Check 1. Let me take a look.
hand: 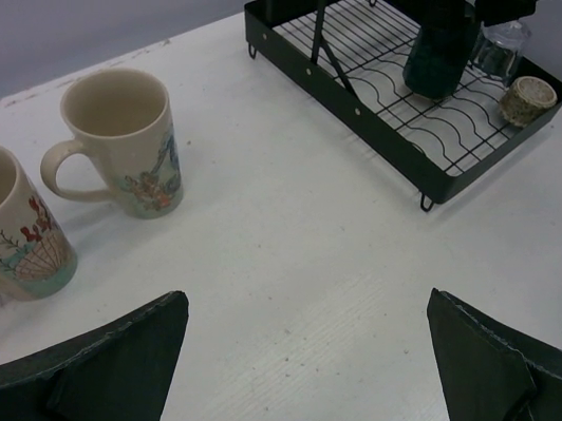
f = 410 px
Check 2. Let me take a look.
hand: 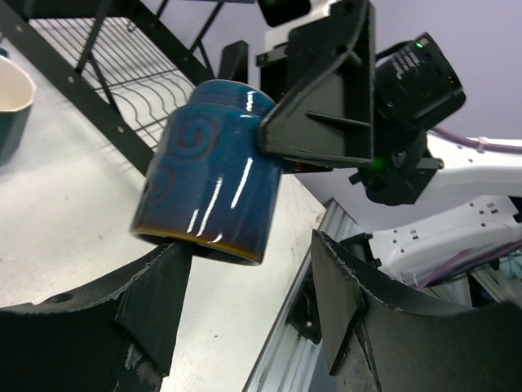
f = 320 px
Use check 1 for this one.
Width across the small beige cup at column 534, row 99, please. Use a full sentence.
The span of the small beige cup at column 534, row 99 from edge to edge is 7.4 centimeters.
